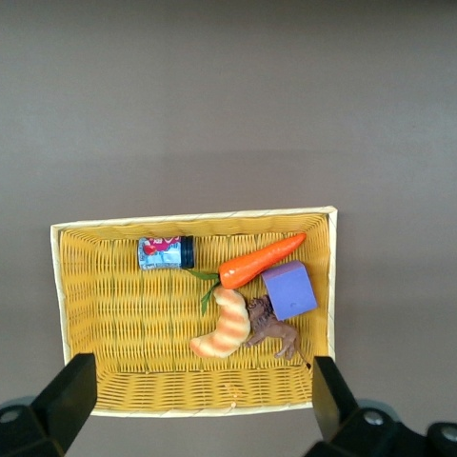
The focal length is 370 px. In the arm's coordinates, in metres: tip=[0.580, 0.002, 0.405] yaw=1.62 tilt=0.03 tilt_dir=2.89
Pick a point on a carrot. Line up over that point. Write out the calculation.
Carrot: at (240, 270)
Spot straight below the gripper: (221, 245)
Error right in the picture ≈ 0.027 m
Error up in the picture ≈ -0.032 m
Picture right, in the arm's axes = (cos(yaw), sin(yaw)) = (cos(1.62), sin(1.62)) = (-0.049, 0.999)
Picture up, in the arm's axes = (-sin(yaw), cos(yaw)) = (-0.999, -0.049)
Move = error right × picture right + error up × picture up = 0.027 × (-0.049, 0.999) + (-0.032) × (-0.999, -0.049) = (0.031, 0.029) m
New position = tip + move = (0.580, 0.002) + (0.031, 0.029) = (0.611, 0.031) m
Length of the move = √(0.031² + 0.029²) = 0.042 m
Already lined up (within 0.02 m)? 0.042 ≥ 0.02, so no
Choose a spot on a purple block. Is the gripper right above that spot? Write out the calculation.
Purple block: at (286, 281)
Spot straight below the gripper: (221, 245)
Error right in the picture ≈ 0.092 m
Error up in the picture ≈ -0.047 m
Picture right, in the arm's axes = (cos(yaw), sin(yaw)) = (cos(1.62), sin(1.62)) = (-0.049, 0.999)
Picture up, in the arm's axes = (-sin(yaw), cos(yaw)) = (-0.999, -0.049)
Move = error right × picture right + error up × picture up = 0.092 × (-0.049, 0.999) + (-0.047) × (-0.999, -0.049) = (0.042, 0.094) m
New position = tip + move = (0.580, 0.002) + (0.042, 0.094) = (0.622, 0.096) m
Length of the move = √(0.042² + 0.094²) = 0.103 m
Lined up (within 0.02 m)? 0.103 ≥ 0.02, so no
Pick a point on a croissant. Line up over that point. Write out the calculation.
Croissant: at (231, 332)
Spot straight below the gripper: (221, 245)
Error right in the picture ≈ 0.014 m
Error up in the picture ≈ -0.126 m
Picture right, in the arm's axes = (cos(yaw), sin(yaw)) = (cos(1.62), sin(1.62)) = (-0.049, 0.999)
Picture up, in the arm's axes = (-sin(yaw), cos(yaw)) = (-0.999, -0.049)
Move = error right × picture right + error up × picture up = 0.014 × (-0.049, 0.999) + (-0.126) × (-0.999, -0.049) = (0.125, 0.020) m
New position = tip + move = (0.580, 0.002) + (0.125, 0.020) = (0.705, 0.022) m
Length of the move = √(0.125² + 0.020²) = 0.127 m
Already lined up (within 0.02 m)? 0.127 ≥ 0.02, so no
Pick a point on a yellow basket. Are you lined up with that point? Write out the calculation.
Yellow basket: at (128, 314)
Spot straight below the gripper: (221, 245)
Error right in the picture ≈ -0.147 m
Error up in the picture ≈ -0.106 m
Picture right, in the arm's axes = (cos(yaw), sin(yaw)) = (cos(1.62), sin(1.62)) = (-0.049, 0.999)
Picture up, in the arm's axes = (-sin(yaw), cos(yaw)) = (-0.999, -0.049)
Move = error right × picture right + error up × picture up = -0.147 × (-0.049, 0.999) + (-0.106) × (-0.999, -0.049) = (0.113, -0.142) m
New position = tip + move = (0.580, 0.002) + (0.113, -0.142) = (0.693, -0.140) m
Length of the move = √(0.113² + (-0.142)²) = 0.181 m
Lined up (within 0.02 m)? 0.181 ≥ 0.02, so no
